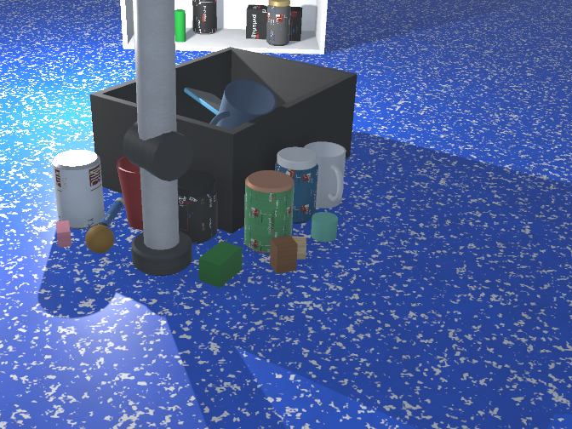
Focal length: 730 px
* **Euclidean distance the block at (283, 254) to the mug at (328, 173):** 0.23 m
* **point (294, 101) / the can at (78, 188) distance:** 0.38 m
* **closer to camera (point (248, 361) vs the mug at (328, 173)):** Point (248, 361)
* **farther from viewpoint point (279, 51) vs the can at (78, 188):** Point (279, 51)
* **farther from viewpoint the block at (283, 254) vs point (294, 101):** Point (294, 101)
* **sensor-to-point (328, 225) distance:** 1.15 m
